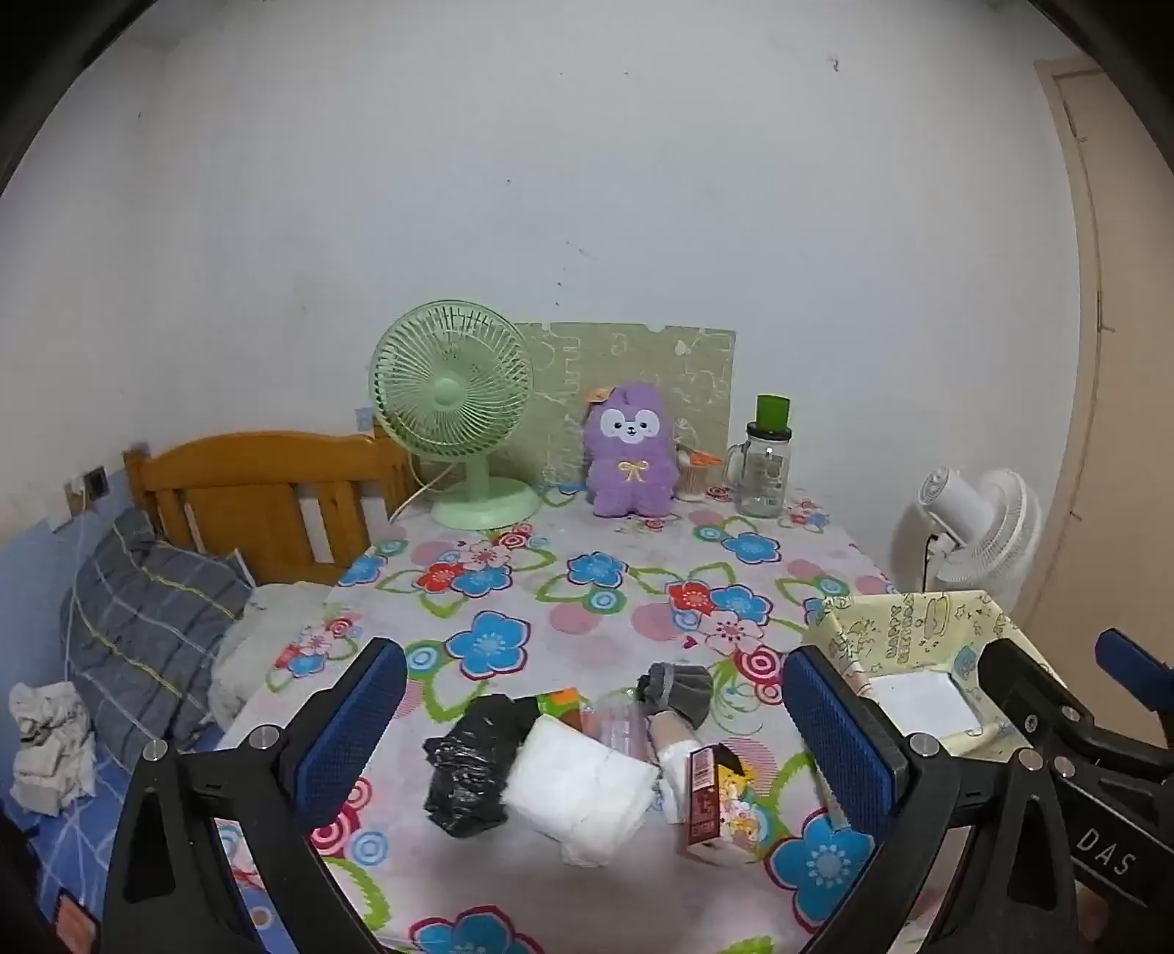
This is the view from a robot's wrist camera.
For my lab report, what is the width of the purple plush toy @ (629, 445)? Approx. 13.6 cm
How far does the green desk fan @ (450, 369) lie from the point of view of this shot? Approx. 50.3 cm
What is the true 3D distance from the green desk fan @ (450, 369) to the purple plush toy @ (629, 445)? Approx. 28.5 cm
